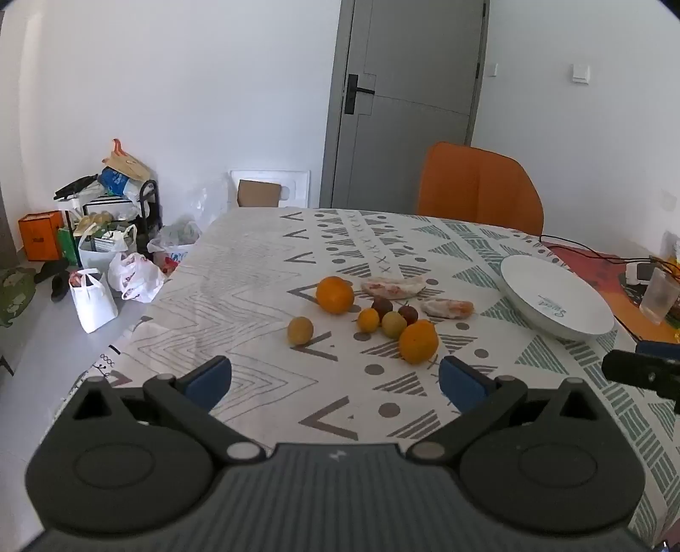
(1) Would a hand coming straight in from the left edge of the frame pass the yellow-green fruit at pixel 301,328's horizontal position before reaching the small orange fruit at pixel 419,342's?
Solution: yes
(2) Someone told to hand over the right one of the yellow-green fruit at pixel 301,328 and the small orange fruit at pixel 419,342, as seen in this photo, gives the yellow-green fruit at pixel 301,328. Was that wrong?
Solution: yes
